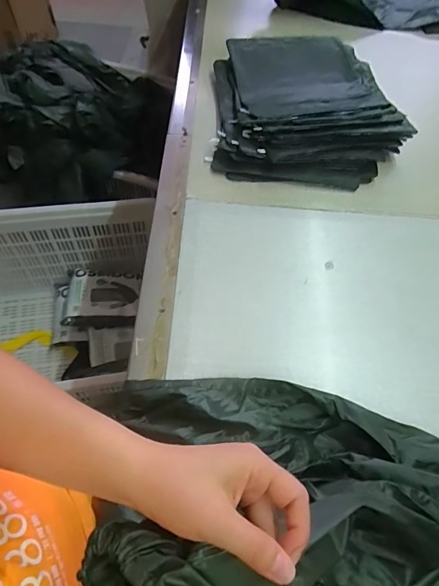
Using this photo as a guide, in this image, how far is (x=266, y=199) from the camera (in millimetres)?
684

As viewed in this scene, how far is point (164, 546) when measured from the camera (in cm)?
24.2

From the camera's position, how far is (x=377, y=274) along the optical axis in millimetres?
600

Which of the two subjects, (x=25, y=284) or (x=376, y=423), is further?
(x=25, y=284)

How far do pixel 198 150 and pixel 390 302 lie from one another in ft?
1.42

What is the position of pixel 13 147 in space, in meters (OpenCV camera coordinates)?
(-0.650, -0.460, 1.209)

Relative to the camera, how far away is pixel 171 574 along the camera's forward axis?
22.8 centimetres

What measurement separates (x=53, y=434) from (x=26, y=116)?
114.6 centimetres

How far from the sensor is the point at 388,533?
410 mm

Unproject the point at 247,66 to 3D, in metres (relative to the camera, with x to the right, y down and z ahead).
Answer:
(0.061, -0.485, 0.821)

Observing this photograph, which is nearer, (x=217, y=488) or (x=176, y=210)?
(x=217, y=488)

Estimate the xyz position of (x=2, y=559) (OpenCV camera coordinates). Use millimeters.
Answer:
(-157, 192, 276)

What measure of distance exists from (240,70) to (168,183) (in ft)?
1.10

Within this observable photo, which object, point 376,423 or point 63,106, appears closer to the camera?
point 376,423

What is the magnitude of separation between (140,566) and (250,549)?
6.9 centimetres

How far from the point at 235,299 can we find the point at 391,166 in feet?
1.41

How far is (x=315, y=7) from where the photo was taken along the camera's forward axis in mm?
1028

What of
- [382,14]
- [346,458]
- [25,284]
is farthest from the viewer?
[25,284]

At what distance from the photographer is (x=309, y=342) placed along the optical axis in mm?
537

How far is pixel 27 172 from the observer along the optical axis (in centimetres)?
132.6

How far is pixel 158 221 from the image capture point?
0.65 meters

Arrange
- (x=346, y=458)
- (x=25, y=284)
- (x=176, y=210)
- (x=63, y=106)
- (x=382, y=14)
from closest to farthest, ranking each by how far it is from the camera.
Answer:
(x=346, y=458) < (x=176, y=210) < (x=382, y=14) < (x=63, y=106) < (x=25, y=284)

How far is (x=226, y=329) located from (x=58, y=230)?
87.8cm
